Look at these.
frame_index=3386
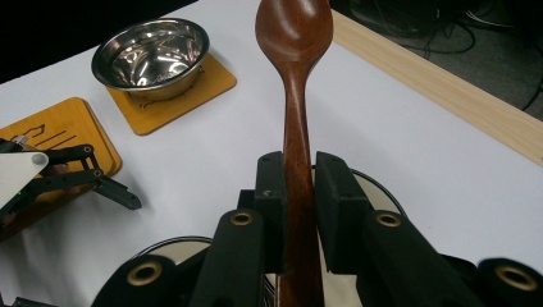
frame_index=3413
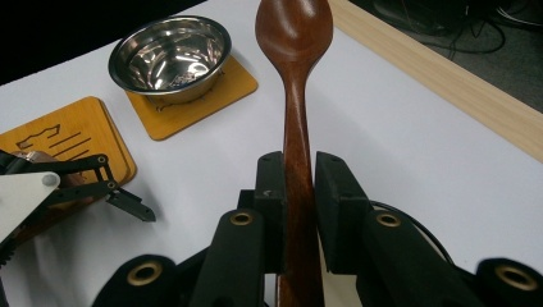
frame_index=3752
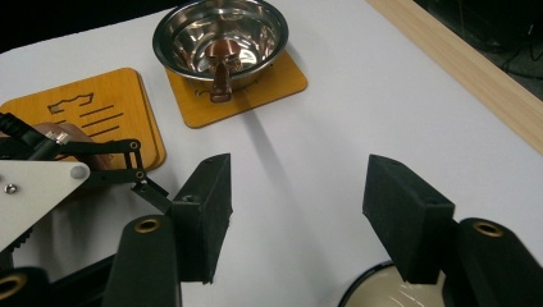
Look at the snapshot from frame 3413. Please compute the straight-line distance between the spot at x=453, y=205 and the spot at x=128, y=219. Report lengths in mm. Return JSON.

{"result_mm": 297}

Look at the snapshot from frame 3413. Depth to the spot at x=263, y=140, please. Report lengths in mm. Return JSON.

{"result_mm": 298}

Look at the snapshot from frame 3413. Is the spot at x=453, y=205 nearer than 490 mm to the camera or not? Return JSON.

{"result": true}

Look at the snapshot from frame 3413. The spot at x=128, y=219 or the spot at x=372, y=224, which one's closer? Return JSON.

{"result": "spot at x=372, y=224"}

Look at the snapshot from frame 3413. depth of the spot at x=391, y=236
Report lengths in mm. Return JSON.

{"result_mm": 62}

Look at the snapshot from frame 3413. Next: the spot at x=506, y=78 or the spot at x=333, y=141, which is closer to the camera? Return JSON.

{"result": "spot at x=333, y=141"}

